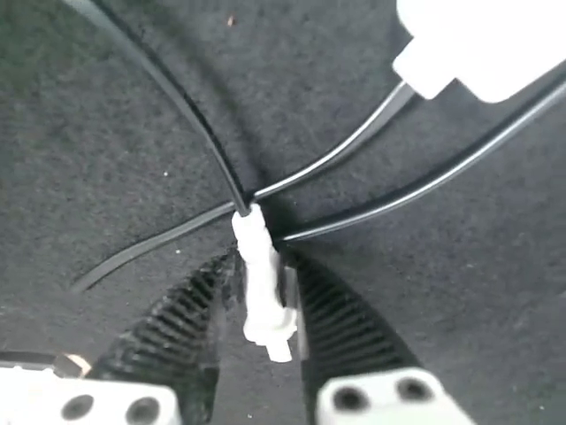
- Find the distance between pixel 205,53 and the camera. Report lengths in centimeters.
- 9.8 cm.
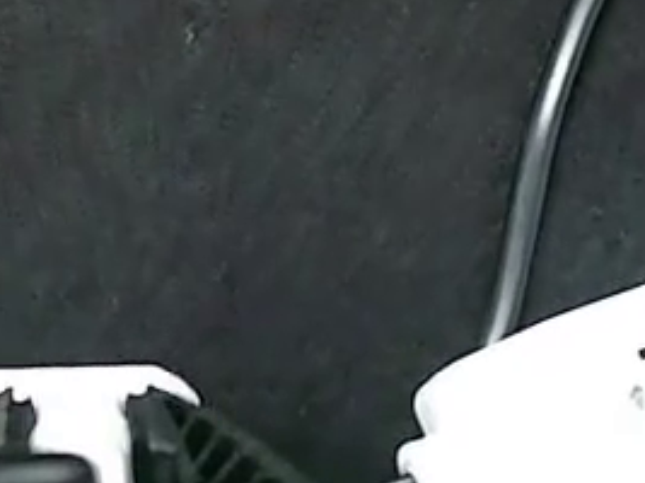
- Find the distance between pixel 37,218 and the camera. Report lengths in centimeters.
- 17.7 cm.
